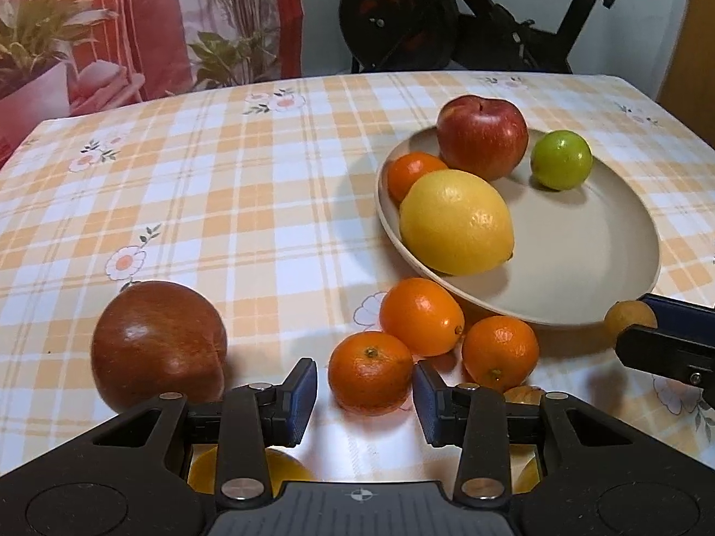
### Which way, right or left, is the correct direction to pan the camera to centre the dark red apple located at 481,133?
right

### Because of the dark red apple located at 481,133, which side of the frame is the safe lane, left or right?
left

